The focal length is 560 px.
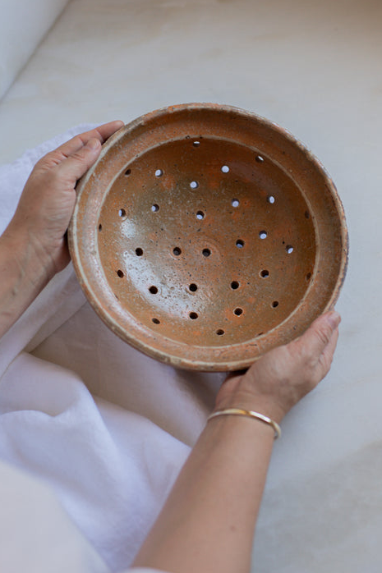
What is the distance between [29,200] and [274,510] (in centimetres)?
49

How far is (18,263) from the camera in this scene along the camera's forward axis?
692 millimetres

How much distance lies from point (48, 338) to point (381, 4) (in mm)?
730

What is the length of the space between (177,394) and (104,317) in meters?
0.16

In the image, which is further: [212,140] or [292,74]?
[292,74]

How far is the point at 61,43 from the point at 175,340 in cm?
57

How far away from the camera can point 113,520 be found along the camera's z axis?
648mm

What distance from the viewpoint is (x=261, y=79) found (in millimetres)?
875

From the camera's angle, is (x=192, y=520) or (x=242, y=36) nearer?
(x=192, y=520)

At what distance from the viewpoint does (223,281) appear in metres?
0.75

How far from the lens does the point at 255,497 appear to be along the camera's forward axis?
59cm

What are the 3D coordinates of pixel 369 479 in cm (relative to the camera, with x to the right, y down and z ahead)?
(22, 24, 71)

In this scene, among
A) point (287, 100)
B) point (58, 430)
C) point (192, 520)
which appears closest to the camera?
point (192, 520)

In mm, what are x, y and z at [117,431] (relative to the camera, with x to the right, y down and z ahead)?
(-91, 180, 706)

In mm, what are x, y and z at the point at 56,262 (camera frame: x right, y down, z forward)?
(-172, -31, 719)

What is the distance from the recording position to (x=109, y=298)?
25.9 inches

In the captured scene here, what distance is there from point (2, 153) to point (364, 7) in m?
0.62

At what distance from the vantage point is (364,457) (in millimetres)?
721

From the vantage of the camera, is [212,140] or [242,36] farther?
[242,36]

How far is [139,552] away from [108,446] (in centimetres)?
14

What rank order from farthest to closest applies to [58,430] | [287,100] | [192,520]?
[287,100] → [58,430] → [192,520]

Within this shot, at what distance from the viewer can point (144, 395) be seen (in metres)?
0.73

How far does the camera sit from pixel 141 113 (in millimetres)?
875
